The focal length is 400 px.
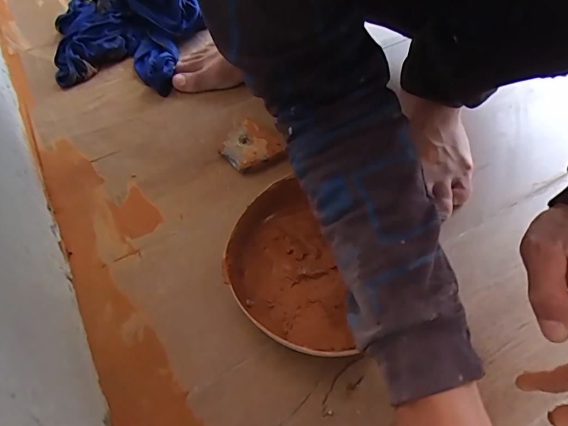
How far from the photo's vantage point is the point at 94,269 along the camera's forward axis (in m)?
0.39

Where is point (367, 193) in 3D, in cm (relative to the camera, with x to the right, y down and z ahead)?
(5.5, -1.3, 27.1)

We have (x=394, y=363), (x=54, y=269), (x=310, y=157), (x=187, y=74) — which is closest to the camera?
(x=394, y=363)

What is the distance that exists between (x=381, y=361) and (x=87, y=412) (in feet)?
0.67

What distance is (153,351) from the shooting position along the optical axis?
1.126 ft

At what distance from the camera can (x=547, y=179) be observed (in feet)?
1.49

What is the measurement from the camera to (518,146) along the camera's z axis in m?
0.49

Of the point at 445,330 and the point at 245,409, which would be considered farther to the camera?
the point at 245,409

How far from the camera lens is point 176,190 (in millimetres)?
447

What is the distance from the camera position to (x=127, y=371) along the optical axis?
33.2 cm

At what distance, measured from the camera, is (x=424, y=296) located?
24.1 cm

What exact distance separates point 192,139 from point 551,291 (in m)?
0.39

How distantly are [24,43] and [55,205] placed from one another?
14.45 inches

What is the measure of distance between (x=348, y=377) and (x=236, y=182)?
0.768ft

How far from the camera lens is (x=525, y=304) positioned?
0.37m

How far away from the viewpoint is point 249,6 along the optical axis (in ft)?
0.88

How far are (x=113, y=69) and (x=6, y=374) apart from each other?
0.50m

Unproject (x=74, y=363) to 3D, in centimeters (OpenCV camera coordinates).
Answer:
(-16.0, 11.4, 29.9)

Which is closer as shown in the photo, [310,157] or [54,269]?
[310,157]

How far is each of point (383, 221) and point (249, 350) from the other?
170mm

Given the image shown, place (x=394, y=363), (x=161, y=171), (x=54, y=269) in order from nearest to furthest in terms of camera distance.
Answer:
1. (x=394, y=363)
2. (x=54, y=269)
3. (x=161, y=171)

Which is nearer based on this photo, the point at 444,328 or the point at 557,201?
the point at 444,328

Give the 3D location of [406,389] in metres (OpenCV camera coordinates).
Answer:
(0.066, 0.097, 0.226)
